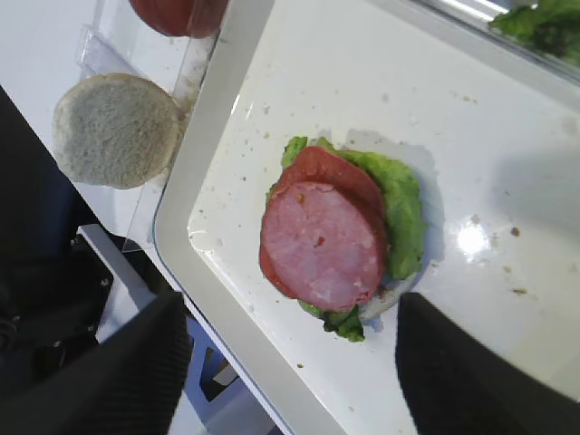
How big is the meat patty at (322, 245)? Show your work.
Physical span ≈ 6.4 cm
Opposite edges: (262, 222), (383, 268)
Span in pixels = √((383 - 262)² + (268 - 222)²) = 129 px
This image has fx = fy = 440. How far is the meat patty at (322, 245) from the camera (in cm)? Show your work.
Depth = focal length × physical span / span in pixels = 440 × 6.4 / 129 = 21.8 cm
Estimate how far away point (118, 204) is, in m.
0.414
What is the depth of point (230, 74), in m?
0.282
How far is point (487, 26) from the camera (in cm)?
19.0
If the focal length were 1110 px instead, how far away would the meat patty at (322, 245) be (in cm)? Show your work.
Depth = focal length × physical span / span in pixels = 1110 × 6.4 / 129 = 55.1 cm
